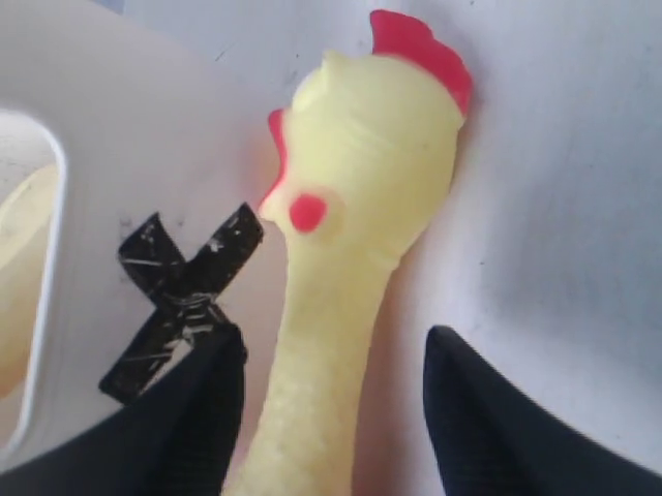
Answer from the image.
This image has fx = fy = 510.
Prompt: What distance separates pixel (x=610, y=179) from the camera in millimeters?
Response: 118 millimeters

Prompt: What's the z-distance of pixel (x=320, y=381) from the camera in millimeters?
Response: 128 millimeters

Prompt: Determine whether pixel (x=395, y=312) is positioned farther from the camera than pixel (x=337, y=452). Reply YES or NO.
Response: YES

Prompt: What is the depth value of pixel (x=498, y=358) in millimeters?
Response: 132 millimeters

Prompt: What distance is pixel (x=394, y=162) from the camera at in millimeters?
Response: 127 millimeters

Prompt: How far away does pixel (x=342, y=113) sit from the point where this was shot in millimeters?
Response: 131 millimeters

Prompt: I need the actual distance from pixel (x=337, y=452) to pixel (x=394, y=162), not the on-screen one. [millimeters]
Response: 73 millimeters

